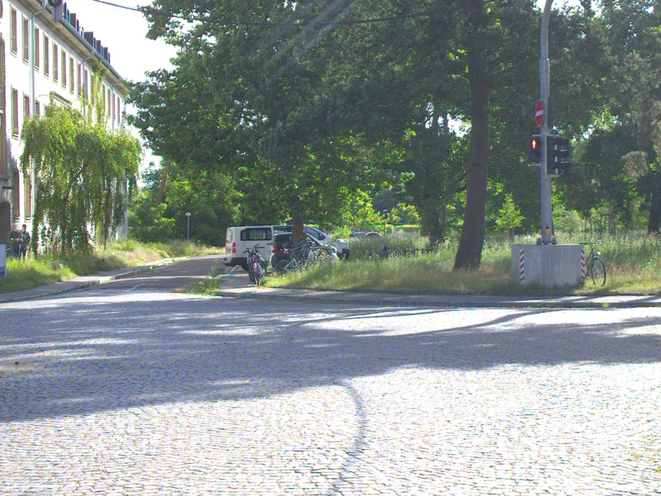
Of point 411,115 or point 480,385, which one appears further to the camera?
point 411,115

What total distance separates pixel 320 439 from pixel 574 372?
19.0ft

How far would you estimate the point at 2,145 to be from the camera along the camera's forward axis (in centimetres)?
5758

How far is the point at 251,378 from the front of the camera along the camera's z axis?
50.0 feet

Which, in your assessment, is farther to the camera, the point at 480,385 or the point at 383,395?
the point at 480,385

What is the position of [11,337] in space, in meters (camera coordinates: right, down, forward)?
(-4.63, 1.29, 21.64)

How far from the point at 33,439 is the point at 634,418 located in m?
4.80

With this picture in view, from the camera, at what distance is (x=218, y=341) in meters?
20.5

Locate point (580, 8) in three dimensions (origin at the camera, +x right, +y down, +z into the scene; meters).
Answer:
(6.00, -5.70, 35.54)

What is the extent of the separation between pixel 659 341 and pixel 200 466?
11645mm

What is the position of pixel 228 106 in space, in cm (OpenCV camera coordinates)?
(-349, -480, 5072)

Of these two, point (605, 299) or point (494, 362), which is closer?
point (494, 362)

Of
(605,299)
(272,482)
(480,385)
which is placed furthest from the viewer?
(605,299)

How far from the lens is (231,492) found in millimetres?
8693

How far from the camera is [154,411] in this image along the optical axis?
12.4m

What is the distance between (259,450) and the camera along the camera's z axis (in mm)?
10277

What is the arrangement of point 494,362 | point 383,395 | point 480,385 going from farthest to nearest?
point 494,362 → point 480,385 → point 383,395

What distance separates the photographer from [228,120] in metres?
52.6

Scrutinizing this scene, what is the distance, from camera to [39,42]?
66.8 meters

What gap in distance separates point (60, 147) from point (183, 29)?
31.2ft

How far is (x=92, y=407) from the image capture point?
12.9 m

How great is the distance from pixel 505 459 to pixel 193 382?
555 centimetres

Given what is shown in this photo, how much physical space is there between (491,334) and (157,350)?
5.12 m
